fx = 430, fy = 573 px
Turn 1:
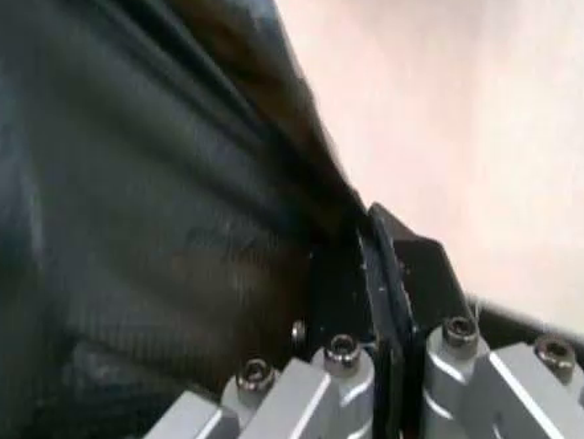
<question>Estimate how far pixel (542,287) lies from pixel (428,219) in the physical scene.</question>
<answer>13.9cm.</answer>
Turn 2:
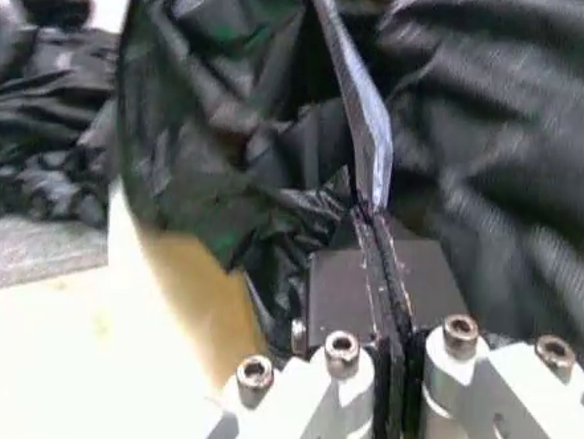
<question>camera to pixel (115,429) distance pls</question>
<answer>50.5cm.</answer>
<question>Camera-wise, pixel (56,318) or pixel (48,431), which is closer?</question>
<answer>Pixel (48,431).</answer>
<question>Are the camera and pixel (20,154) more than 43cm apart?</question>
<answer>Yes.</answer>
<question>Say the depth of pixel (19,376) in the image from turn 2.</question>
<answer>51.4cm.</answer>
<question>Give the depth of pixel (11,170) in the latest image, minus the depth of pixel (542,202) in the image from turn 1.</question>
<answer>30.5cm.</answer>
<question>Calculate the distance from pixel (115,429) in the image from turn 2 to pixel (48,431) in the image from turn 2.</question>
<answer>6.7cm.</answer>
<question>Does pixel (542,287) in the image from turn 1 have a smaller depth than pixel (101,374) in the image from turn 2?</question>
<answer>Yes.</answer>
